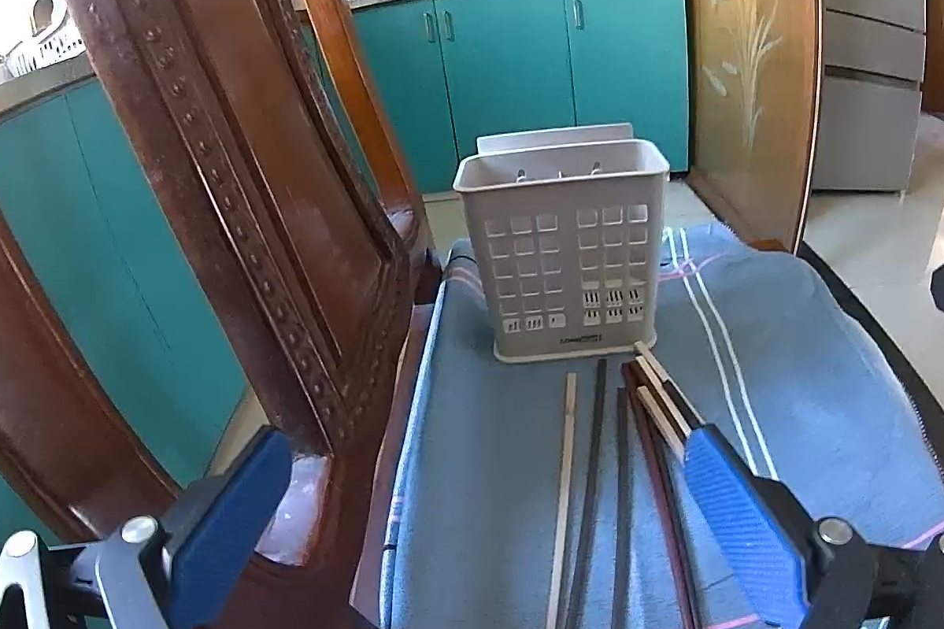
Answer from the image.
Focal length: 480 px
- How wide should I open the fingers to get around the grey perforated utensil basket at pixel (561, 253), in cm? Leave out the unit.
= 13.3
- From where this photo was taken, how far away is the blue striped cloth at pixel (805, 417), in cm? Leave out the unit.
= 28.8
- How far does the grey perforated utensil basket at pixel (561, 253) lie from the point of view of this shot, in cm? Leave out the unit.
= 33.3
